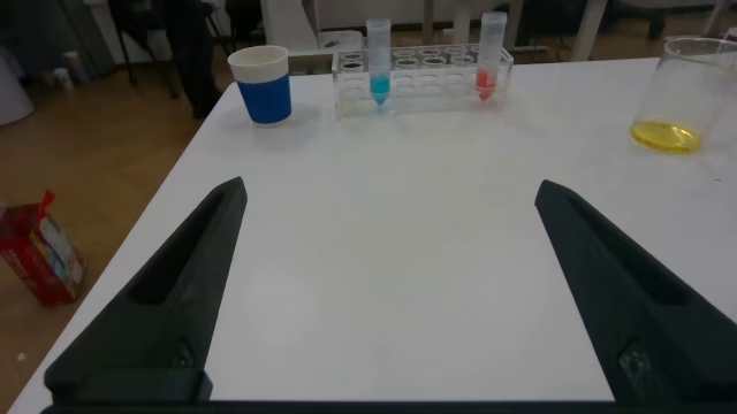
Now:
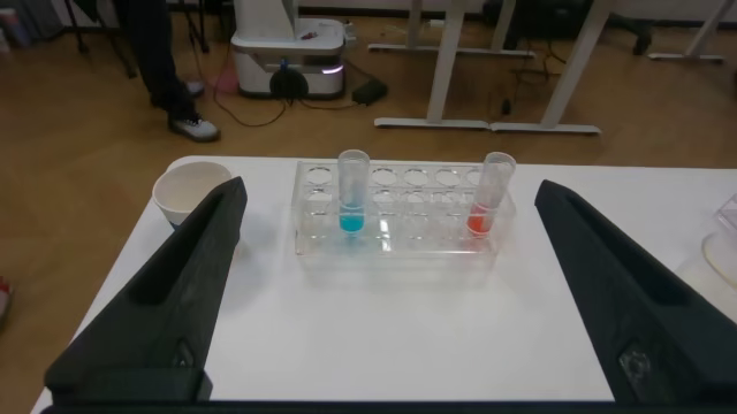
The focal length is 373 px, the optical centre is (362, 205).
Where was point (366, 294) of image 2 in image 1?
[396, 134]
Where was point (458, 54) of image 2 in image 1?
hidden
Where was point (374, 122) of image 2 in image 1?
hidden
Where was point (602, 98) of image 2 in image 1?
hidden
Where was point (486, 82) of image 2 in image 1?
hidden
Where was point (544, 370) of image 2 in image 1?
[545, 163]
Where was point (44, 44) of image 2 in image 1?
[100, 80]
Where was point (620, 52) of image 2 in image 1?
[634, 37]
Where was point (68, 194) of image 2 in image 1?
[127, 191]
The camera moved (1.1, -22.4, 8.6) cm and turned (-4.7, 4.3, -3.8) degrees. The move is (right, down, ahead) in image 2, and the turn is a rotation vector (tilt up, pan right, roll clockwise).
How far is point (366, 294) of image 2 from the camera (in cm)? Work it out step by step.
In image 1: (396, 134)
Lens distortion: small
With the camera's turn undone = (396, 134) rotated by (4.7, -4.3, 3.8) degrees = (374, 104)
Parallax in y = 104 - 294 = -190 px
Pixels from centre = 104 - 205 = -101 px
Depth = (focal length * move down - pixels from centre * move ahead) / parallax = (373 * (-22.4) - (-101) * 8.6) / (-190) = (-8355.2 - (-868.6)) / (-190) = -7486.6 / (-190) = 39.4 cm
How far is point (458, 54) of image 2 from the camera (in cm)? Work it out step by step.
In image 1: hidden, so can't triangulate
Depth ≈ 257.5 cm
